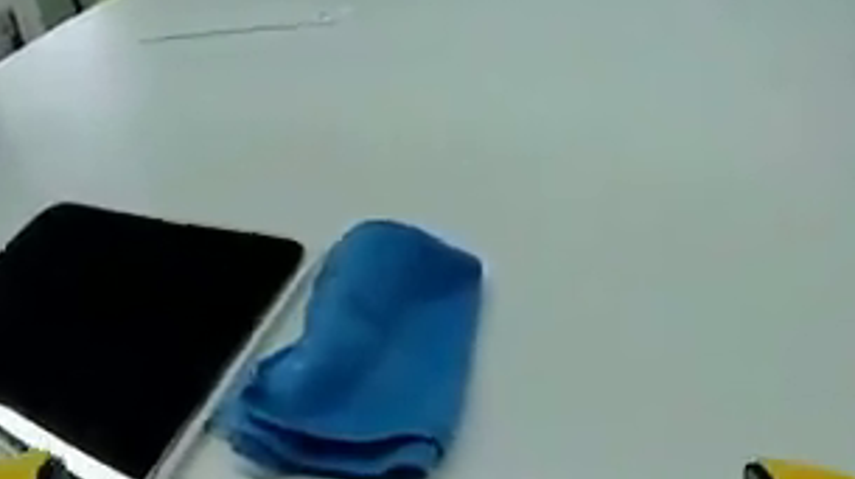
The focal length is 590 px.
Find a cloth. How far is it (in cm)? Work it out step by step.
Location: (365, 351)
Edges: (301, 329), (464, 411)
Size in pixels = sqrt((464 - 301)^2 + (411 - 329)^2) = 182 px
Real size ≈ 6.4 cm
Distance from the camera = focal length * real size / size in pixels = 590 * 6.4 / 182 = 20.7 cm
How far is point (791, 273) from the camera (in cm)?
21.5
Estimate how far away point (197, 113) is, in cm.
47.1
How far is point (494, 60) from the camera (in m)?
0.46
